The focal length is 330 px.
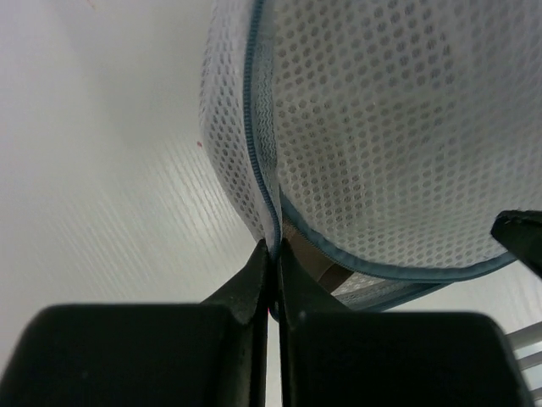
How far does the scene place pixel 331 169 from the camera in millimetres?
133

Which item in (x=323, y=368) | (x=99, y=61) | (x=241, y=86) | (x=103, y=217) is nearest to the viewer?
(x=323, y=368)

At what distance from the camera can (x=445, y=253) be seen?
145mm

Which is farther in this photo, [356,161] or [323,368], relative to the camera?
[356,161]

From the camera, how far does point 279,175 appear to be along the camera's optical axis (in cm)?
13.2

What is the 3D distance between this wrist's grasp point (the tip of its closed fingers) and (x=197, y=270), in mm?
88

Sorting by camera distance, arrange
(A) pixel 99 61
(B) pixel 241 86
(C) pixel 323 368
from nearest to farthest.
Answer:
(C) pixel 323 368, (B) pixel 241 86, (A) pixel 99 61

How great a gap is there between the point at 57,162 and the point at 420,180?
0.666 feet

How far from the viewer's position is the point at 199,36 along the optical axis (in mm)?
184

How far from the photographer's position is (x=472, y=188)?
5.43 inches

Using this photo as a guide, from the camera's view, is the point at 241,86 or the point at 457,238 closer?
the point at 241,86

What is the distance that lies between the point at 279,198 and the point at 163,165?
9.9 cm

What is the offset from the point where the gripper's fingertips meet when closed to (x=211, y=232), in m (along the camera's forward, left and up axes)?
(0.062, 0.039, 0.001)

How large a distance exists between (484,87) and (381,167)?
0.051 meters

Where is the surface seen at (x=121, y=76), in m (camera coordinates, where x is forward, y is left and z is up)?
(0.188, 0.088, 0.073)

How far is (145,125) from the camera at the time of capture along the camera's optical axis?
0.640ft

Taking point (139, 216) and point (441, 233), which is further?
point (139, 216)

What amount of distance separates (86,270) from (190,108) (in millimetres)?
126

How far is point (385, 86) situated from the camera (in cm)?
12.6

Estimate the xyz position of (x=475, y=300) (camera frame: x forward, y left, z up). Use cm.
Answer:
(22.5, -13.7, -6.6)

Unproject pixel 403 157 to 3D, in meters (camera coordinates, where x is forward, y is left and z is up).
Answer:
(0.133, -0.052, 0.019)

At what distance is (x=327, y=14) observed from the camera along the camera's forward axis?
0.393ft

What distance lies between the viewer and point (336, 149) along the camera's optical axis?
5.18 inches

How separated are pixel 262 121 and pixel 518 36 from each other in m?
0.108

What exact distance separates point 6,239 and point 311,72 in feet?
0.714

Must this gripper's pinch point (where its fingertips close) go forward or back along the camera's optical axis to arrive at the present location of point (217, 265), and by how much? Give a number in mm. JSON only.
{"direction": "forward", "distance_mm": 68}

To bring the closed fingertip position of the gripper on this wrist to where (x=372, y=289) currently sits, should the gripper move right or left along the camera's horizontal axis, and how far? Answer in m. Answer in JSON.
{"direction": "right", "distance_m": 0.046}
